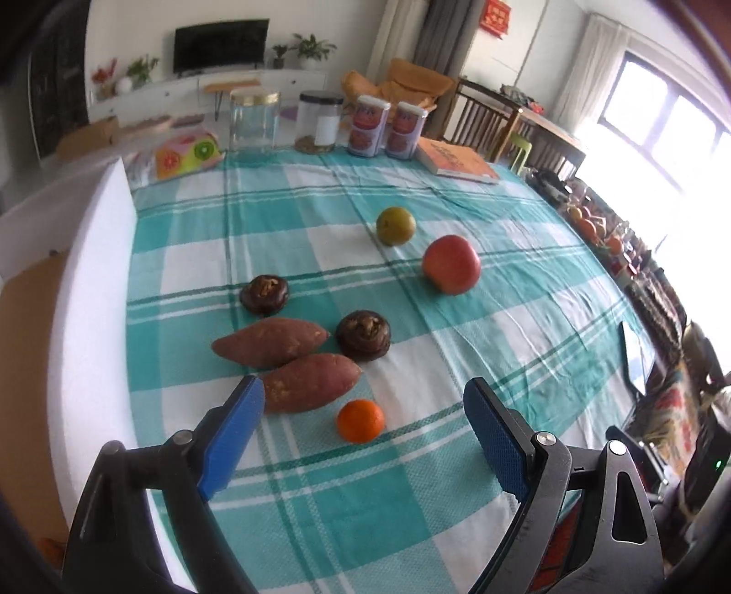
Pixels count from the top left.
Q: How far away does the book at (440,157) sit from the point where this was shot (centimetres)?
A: 54.3
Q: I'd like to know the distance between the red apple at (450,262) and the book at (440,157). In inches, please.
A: 15.3
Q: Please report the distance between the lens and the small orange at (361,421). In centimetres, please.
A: 19.0
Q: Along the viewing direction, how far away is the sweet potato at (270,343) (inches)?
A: 7.9
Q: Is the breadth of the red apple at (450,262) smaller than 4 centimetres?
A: No
